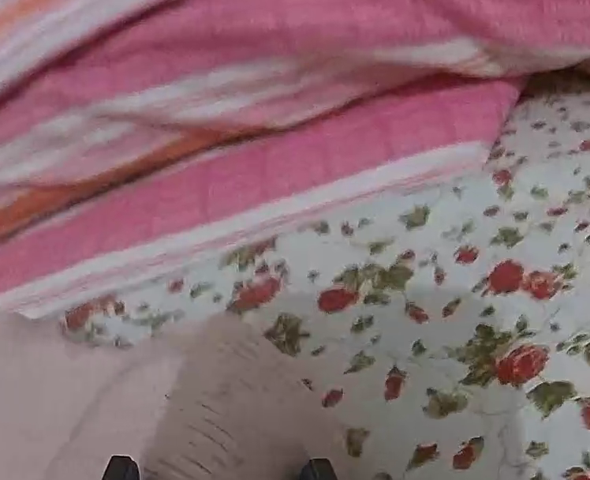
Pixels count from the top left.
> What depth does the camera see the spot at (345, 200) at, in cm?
27.4 centimeters
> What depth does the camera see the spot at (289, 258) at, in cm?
25.7 centimeters
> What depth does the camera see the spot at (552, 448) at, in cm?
12.9 centimeters
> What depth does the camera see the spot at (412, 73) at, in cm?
28.9 centimeters
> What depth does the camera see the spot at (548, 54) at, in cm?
26.0 centimeters
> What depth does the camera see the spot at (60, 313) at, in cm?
30.3 centimeters
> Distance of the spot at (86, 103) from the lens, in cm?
30.7 centimeters
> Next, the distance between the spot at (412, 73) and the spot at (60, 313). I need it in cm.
28.1 centimeters
